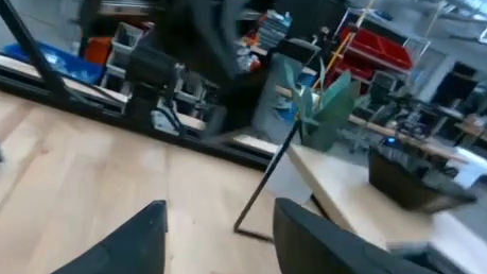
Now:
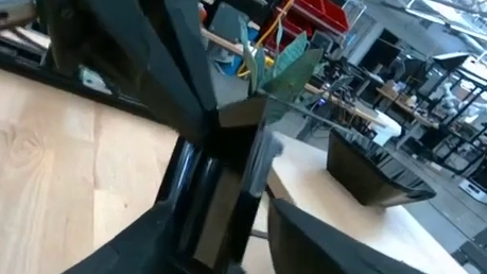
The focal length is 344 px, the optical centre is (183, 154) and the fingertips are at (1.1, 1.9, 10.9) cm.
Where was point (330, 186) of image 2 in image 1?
[373, 196]
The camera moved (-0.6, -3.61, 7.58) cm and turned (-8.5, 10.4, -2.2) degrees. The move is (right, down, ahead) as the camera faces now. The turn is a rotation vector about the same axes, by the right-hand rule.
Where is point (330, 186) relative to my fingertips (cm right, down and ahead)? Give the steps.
In image 1: (373, 196)
Lens distortion: small
With the camera's turn undone = (373, 196) rotated by (8.5, -10.4, 2.2) degrees = (296, 149)
Shift in y = 149 - 186 = -37 px
Pixels from centre = 149 - 154 = -5 px
Depth = (focal length · move down - pixels from centre · move ahead) / shift = (344 · (-3.61) - (-5) · 7.58) / (-37) = (-1241.84 - (-37.9)) / (-37) = -1203.94 / (-37) = 32.5 cm
Right of the camera = (x - centre x) · depth / focal length = (330 - 183) · 32.5 / 344 = 13.9 cm
Down from the camera = (y - centre y) · depth / focal length = (186 - 154) · 32.5 / 344 = 3.0 cm
From the fingertips = (right, down, depth) - fingertips = (13.9, 3.0, 32.5) - (1.1, 1.9, 10.9) = (12.8, 1.1, 21.6) cm
Would closing now pinch that exact spot? no
